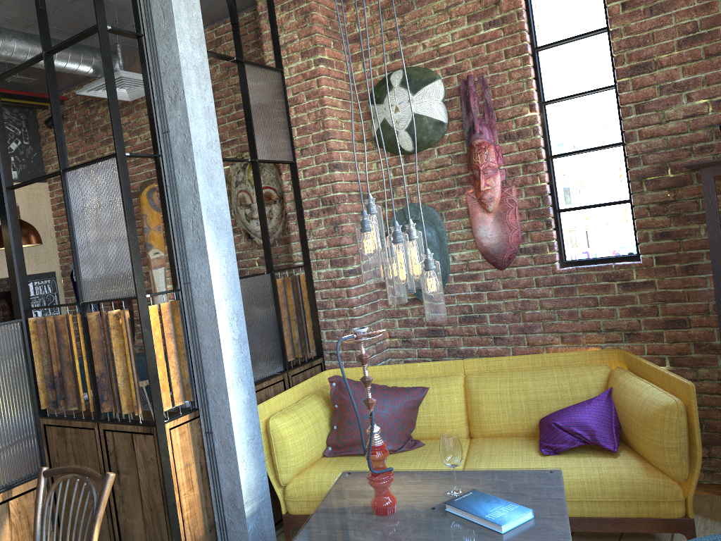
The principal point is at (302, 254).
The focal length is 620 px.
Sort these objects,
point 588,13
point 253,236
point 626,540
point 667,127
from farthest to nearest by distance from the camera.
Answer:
point 253,236, point 588,13, point 667,127, point 626,540

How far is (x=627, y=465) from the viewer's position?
2735 millimetres

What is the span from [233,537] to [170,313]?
1.12 metres

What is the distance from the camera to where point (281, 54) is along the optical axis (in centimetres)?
397

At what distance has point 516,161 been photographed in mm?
3549

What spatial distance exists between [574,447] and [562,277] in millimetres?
931

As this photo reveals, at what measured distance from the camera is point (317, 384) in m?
3.74

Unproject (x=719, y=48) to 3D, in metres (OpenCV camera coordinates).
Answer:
(1.99, -0.98, 2.96)

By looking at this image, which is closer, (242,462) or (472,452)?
(242,462)

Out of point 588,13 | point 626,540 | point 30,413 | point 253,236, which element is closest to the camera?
point 30,413

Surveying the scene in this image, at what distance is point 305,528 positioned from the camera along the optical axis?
2.31 metres

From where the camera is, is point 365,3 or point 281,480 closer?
point 281,480

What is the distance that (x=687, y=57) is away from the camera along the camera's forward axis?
3039 millimetres

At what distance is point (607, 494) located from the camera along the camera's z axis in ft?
8.79

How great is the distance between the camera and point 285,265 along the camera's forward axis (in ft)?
14.9

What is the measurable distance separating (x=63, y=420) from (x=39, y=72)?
3.29 metres

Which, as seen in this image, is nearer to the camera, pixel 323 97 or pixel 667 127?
pixel 667 127

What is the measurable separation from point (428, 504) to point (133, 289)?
1.58 meters

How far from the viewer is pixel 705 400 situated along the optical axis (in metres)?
3.13

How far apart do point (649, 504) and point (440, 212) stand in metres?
1.90

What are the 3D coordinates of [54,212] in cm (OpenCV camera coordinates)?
(-244, -41, 611)

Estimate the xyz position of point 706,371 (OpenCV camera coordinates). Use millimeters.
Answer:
(2035, 588, 3116)

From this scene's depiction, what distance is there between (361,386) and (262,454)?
676 millimetres
